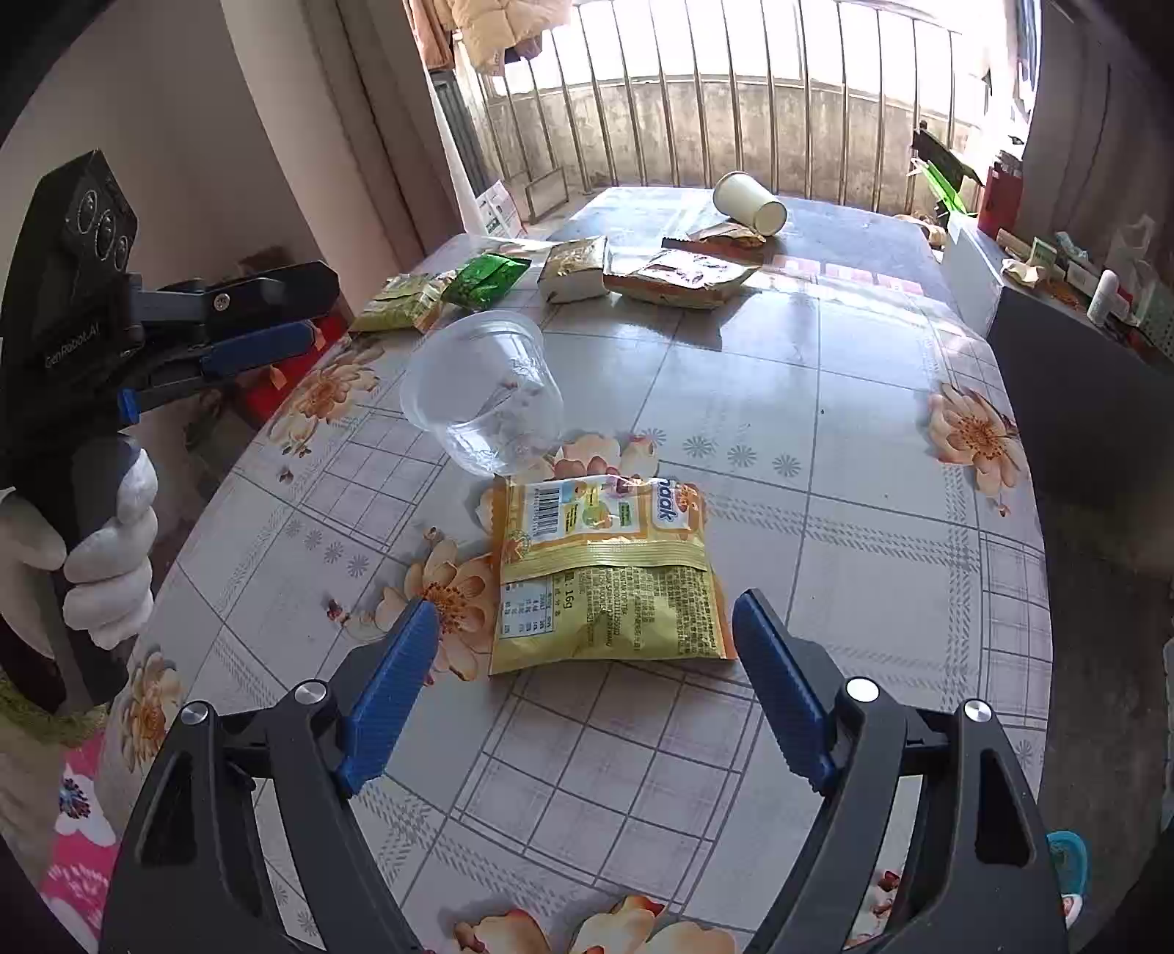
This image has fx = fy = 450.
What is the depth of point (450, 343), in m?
0.194
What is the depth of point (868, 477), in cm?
20.1
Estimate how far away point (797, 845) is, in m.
0.112
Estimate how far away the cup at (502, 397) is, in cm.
21.4
